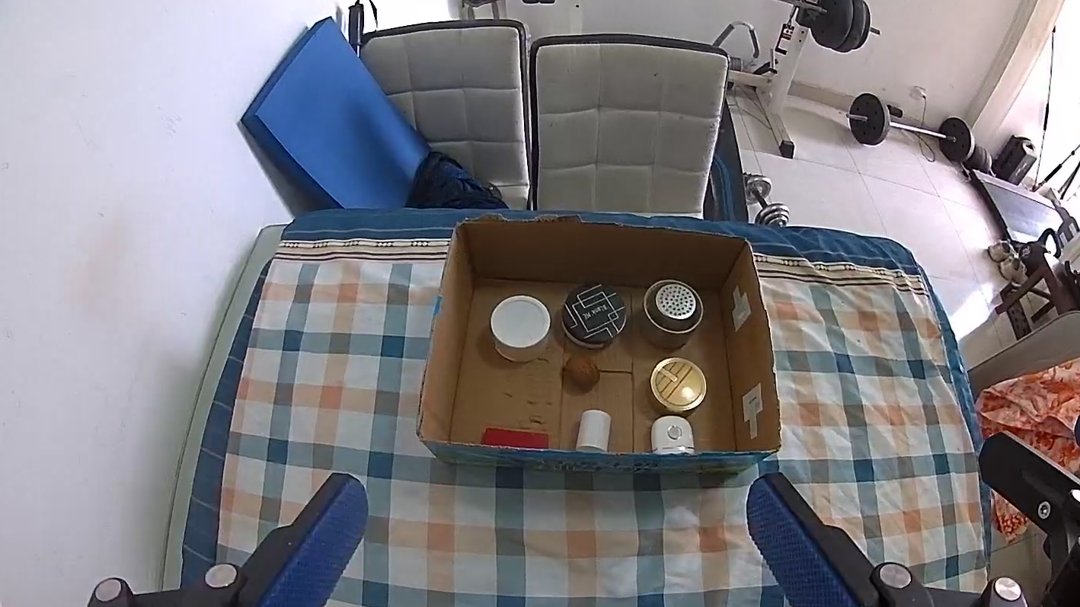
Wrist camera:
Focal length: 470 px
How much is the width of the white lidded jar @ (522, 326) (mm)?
66
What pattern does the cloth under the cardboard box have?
A checked plaid pattern
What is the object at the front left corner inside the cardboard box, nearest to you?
It is a flat red rectangular object.
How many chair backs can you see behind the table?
There are two chair backs behind the table.
